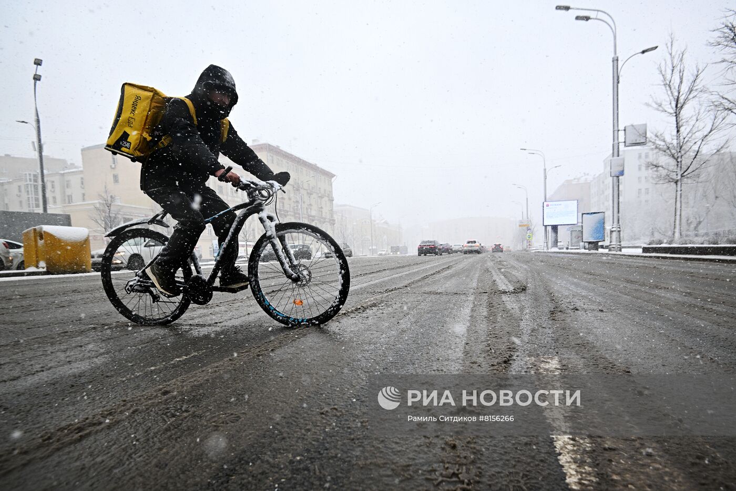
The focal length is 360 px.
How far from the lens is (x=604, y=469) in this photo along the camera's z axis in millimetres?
860

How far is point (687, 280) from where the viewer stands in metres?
4.96

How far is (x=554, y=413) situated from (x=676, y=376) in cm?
72

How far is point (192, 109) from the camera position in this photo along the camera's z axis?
2.48m

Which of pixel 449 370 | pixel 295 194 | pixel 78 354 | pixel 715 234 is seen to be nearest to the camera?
pixel 449 370

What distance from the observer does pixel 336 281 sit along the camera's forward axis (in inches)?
103

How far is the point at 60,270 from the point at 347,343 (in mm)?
12104

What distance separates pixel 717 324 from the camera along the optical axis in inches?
90.1

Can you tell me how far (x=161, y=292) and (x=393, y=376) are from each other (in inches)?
79.2

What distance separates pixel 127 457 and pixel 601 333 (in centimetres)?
235

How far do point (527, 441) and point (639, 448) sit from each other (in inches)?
11.3

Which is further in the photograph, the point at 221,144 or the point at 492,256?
the point at 492,256

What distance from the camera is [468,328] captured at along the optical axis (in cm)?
232

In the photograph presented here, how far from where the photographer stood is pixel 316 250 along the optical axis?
8.74 ft

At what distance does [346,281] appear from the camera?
101 inches

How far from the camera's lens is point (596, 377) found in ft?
4.72

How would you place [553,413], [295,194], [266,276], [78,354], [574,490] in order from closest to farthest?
[574,490] < [553,413] < [78,354] < [266,276] < [295,194]

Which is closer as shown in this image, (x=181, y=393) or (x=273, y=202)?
(x=181, y=393)

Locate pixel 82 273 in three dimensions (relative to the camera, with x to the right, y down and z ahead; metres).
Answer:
(-8.14, 0.81, 10.16)

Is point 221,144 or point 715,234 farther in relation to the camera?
point 715,234

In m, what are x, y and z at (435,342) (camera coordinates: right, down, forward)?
(0.38, 0.54, 1.98)

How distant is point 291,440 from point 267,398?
0.32m

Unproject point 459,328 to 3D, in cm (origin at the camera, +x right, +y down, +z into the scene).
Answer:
(59, 54, 232)
